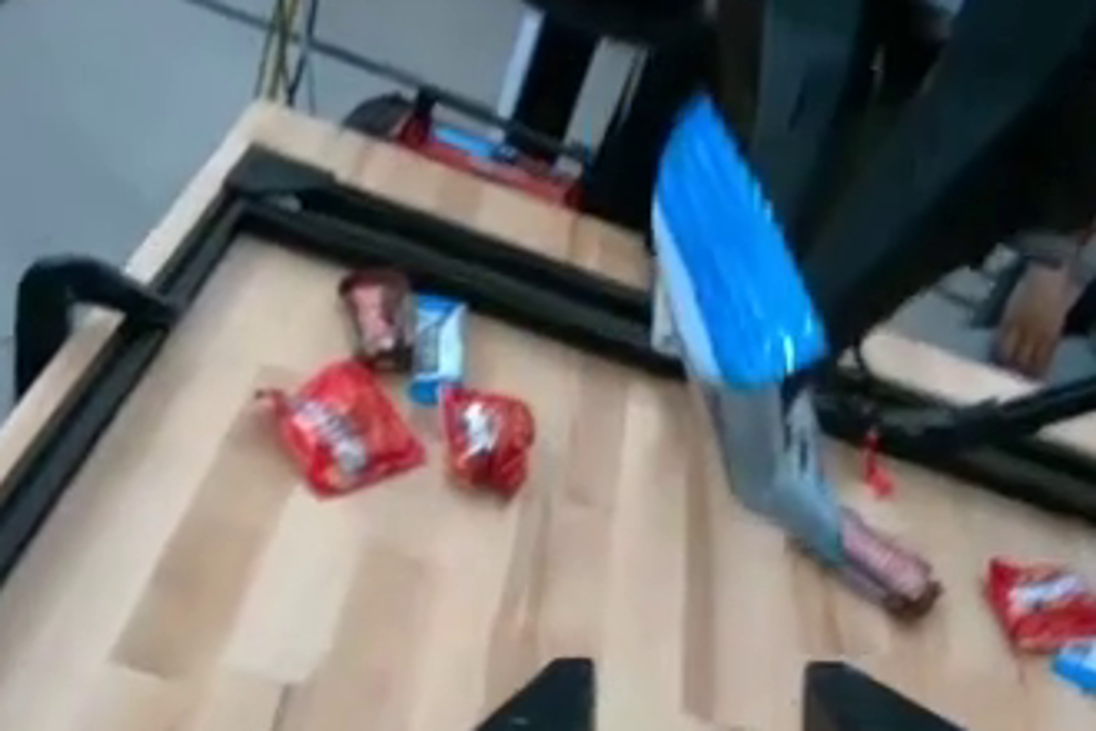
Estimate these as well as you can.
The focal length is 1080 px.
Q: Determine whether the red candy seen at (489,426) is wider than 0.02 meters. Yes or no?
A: Yes.
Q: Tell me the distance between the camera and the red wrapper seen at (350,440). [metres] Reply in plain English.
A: The z-distance from the camera to the red wrapper seen at (350,440) is 0.585 meters.
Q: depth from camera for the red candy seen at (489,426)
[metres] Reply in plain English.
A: The red candy seen at (489,426) sits 0.617 meters from the camera.
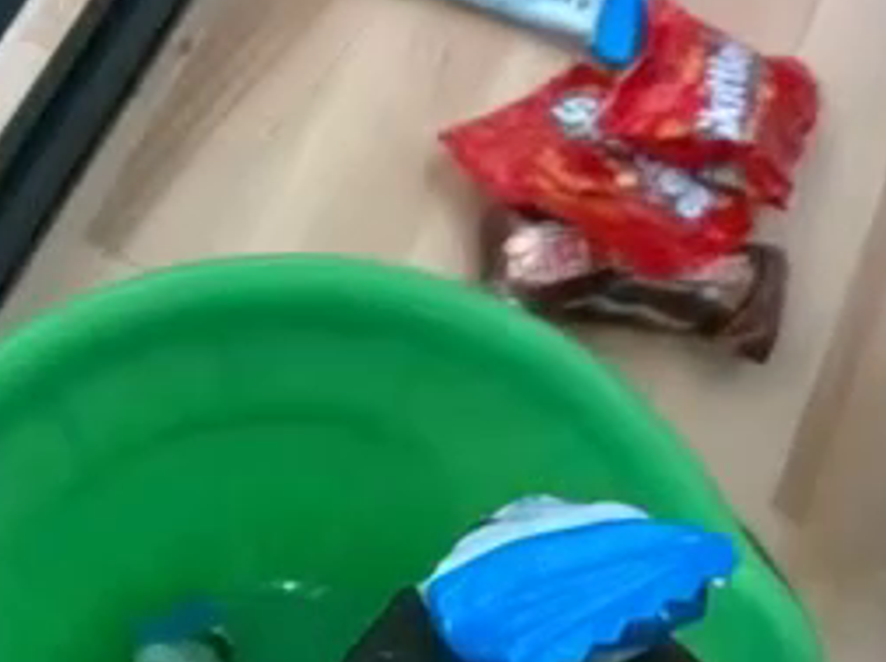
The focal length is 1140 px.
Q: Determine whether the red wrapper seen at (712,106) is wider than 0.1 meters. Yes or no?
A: No.
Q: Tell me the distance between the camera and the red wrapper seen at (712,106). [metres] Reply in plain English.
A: The z-distance from the camera to the red wrapper seen at (712,106) is 0.346 meters.
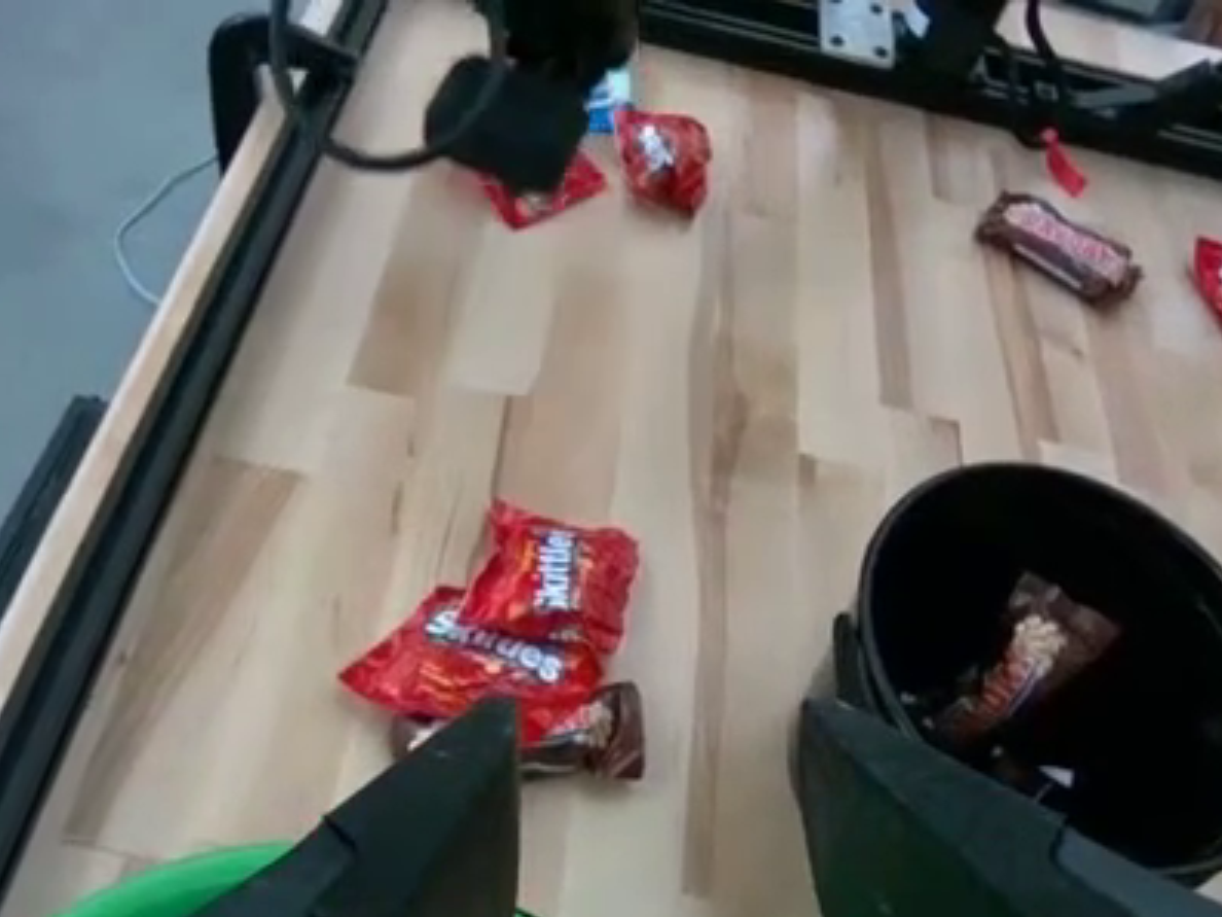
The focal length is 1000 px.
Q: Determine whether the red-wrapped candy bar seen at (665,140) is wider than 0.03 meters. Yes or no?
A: Yes.
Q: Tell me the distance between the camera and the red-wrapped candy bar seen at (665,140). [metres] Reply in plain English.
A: The z-distance from the camera to the red-wrapped candy bar seen at (665,140) is 0.572 meters.
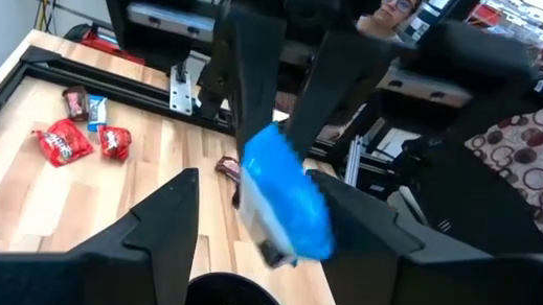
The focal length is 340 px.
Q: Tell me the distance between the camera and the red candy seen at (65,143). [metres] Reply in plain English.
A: The z-distance from the camera to the red candy seen at (65,143) is 0.541 meters.
